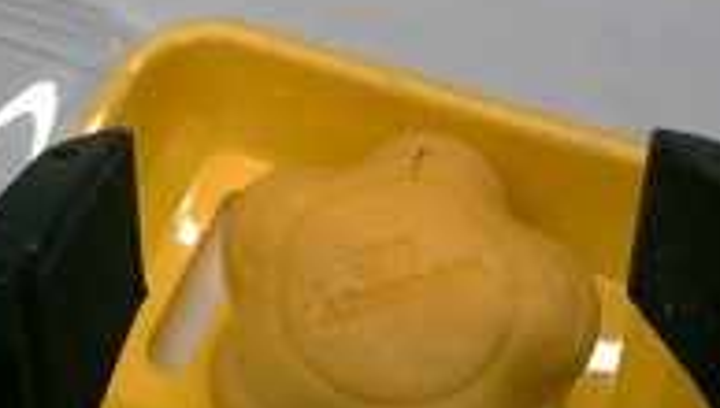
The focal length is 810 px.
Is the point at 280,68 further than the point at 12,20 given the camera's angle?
No

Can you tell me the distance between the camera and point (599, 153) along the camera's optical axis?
5.92 inches

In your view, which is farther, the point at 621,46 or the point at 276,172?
the point at 621,46

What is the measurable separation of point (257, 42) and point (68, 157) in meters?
0.080

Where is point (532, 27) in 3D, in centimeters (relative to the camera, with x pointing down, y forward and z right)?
(-4.6, 20.9, 4.4)

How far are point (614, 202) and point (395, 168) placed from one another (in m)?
0.046

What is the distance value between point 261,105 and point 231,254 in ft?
0.151

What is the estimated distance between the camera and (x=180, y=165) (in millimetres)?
173

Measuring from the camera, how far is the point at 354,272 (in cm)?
12.8

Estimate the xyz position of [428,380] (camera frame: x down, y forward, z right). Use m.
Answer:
(0.026, 0.121, 0.010)

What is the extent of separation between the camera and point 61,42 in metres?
0.207

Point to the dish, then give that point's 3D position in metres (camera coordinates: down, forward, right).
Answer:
(313, 76), at (-0.026, 0.161, -0.009)

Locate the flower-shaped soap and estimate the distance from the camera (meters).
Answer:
(398, 324), 0.124 meters

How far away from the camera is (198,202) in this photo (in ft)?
0.574

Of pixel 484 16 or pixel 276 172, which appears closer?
pixel 276 172

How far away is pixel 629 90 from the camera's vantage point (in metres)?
0.200

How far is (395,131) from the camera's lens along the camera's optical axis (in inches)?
6.38

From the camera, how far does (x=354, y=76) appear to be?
15.8 cm

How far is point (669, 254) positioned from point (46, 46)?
0.170m
